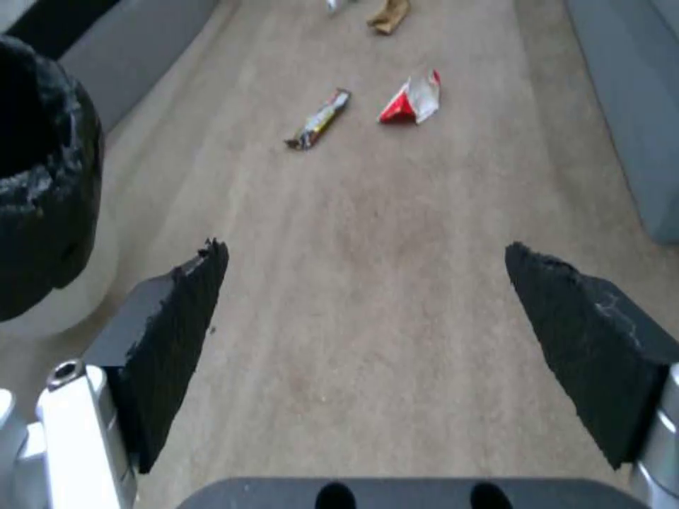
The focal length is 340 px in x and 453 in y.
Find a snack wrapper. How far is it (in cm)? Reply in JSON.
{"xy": [318, 119], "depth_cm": 80.0}
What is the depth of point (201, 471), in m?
0.47
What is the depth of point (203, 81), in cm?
106.8
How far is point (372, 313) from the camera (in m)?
0.54
